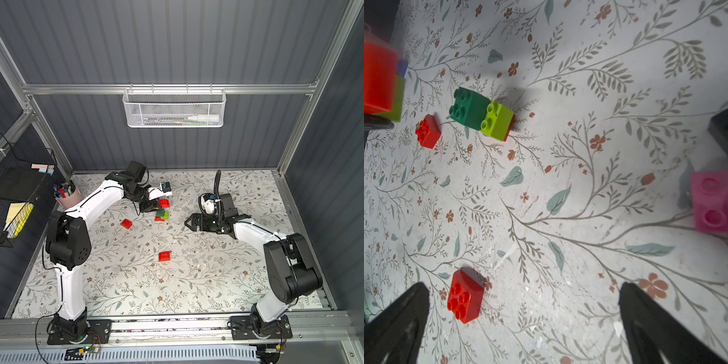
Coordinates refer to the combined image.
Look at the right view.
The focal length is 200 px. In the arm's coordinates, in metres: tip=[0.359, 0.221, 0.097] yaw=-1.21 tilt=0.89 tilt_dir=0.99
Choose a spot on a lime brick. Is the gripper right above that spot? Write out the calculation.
Lime brick: at (396, 100)
Where the gripper would land: (591, 267)
Offset right in the image ~ -0.080 m
Offset up in the image ~ 0.104 m
Image right, in the arm's axes = (cos(yaw), sin(yaw)) = (cos(-1.21), sin(-1.21)) = (0.353, -0.936)
Image up, in the arm's axes = (-sin(yaw), cos(yaw)) = (0.936, 0.353)
Move = offset right * image right + offset up * image up = -0.080 * (0.353, -0.936) + 0.104 * (0.936, 0.353) = (0.069, 0.112) m
New position = tip + move = (0.359, 0.221) + (0.069, 0.112) = (0.428, 0.333) m
Distance to move = sqrt(0.069**2 + 0.112**2) = 0.132 m
Lined up (within 0.02 m)? 0.132 >= 0.02, so no
